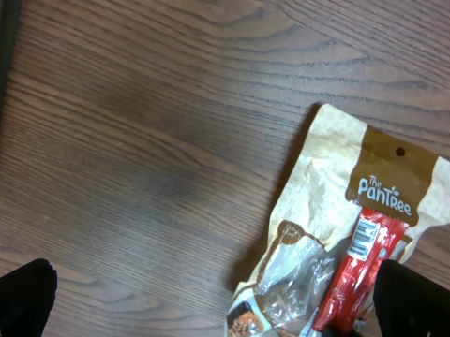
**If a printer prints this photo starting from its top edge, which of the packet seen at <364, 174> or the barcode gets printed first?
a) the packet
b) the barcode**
a

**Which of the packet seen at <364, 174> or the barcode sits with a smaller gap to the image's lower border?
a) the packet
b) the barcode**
b

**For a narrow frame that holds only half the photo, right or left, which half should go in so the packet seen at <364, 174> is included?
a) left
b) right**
b

